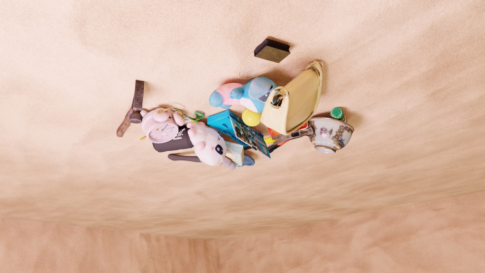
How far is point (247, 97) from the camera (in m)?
0.934
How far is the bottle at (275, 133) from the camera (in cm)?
121.1
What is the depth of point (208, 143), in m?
1.109
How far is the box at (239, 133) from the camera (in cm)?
120.7
